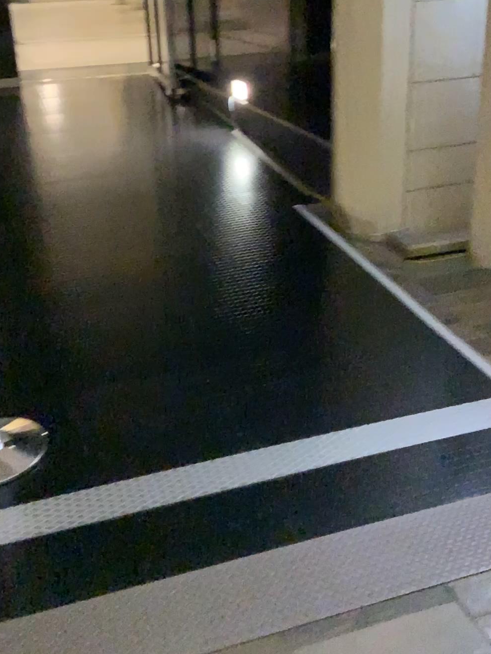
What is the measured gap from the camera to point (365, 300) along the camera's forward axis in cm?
342

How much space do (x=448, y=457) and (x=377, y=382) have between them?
475mm

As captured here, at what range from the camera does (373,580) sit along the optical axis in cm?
209

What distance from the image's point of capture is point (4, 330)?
3270mm

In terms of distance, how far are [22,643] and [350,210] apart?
3059mm

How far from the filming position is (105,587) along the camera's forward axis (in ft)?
6.87

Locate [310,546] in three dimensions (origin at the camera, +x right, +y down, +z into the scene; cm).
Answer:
(18, 59, 220)

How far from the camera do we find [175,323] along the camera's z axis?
10.9 feet

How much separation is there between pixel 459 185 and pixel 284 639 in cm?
312

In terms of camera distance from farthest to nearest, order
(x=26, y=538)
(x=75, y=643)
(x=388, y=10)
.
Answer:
(x=388, y=10)
(x=26, y=538)
(x=75, y=643)

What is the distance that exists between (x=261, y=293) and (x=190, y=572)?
161 cm

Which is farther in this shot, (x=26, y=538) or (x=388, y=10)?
(x=388, y=10)

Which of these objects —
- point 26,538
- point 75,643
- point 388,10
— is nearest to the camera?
point 75,643

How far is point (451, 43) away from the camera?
13.3ft

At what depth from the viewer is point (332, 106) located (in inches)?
171

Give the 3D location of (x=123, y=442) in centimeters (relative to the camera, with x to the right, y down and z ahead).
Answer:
(-40, 38, 263)

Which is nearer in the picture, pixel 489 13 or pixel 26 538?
pixel 26 538

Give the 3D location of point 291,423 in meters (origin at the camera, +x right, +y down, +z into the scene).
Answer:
(0.16, 0.32, 2.71)

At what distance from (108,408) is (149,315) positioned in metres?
0.66

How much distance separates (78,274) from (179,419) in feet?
4.24

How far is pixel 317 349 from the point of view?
10.2 feet

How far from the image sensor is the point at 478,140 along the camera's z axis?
4239 mm
